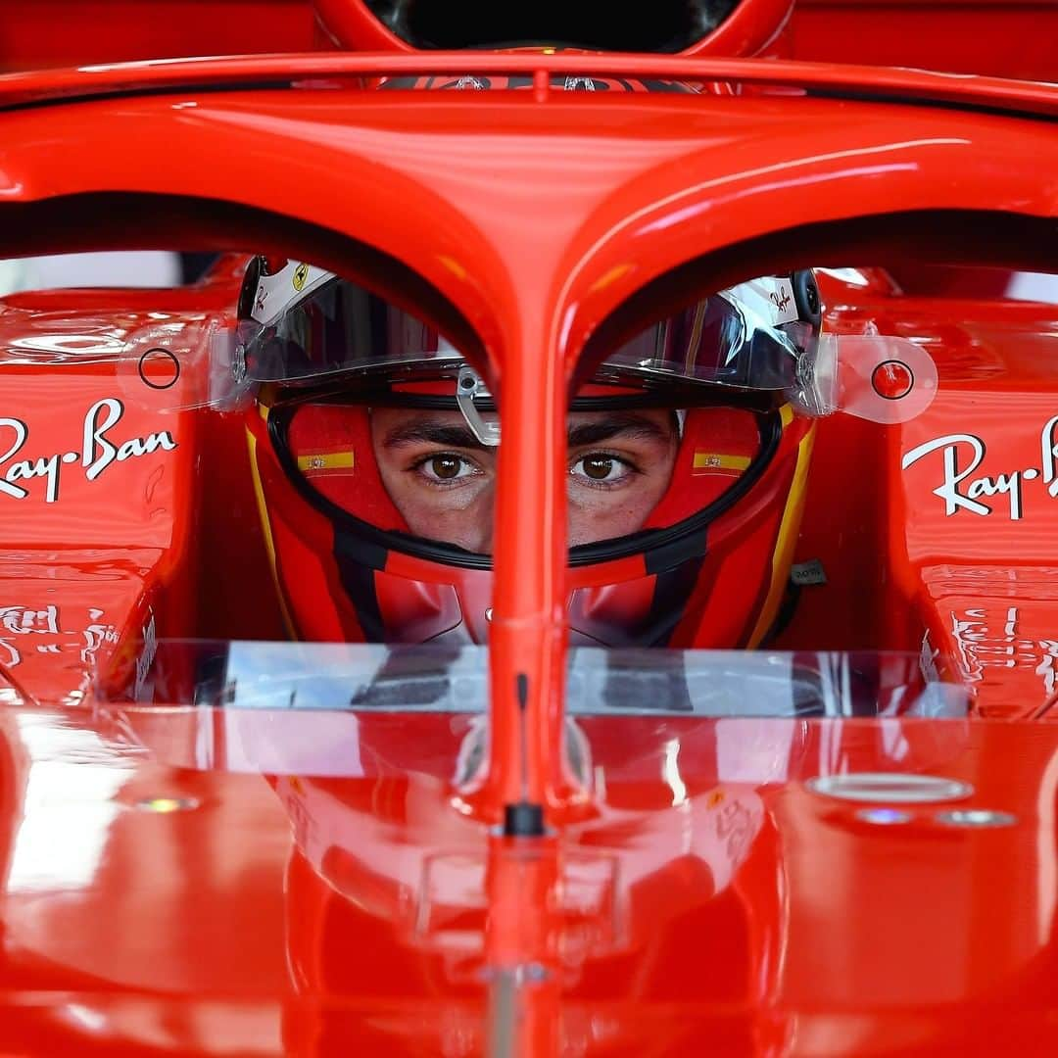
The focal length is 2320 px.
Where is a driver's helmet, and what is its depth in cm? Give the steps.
Position in the image: (611, 574)
Opposite edges: (252, 452), (802, 477)
Size in the image = √((802 - 252)² + (477 - 452)²) = 551 px
Real size ≈ 24.8 cm
Depth = focal length × real size / size in the image = 2320 × 24.8 / 551 = 104.4 cm
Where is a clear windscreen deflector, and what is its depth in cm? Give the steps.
Position in the image: (584, 678)
Opposite edges: (102, 678), (965, 691)
Size in the image = √((965 - 102)² + (691 - 678)²) = 863 px
Real size ≈ 31.3 cm
Depth = focal length × real size / size in the image = 2320 × 31.3 / 863 = 84.1 cm
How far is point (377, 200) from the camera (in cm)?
79.0
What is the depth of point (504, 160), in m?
0.787
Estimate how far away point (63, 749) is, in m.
0.797
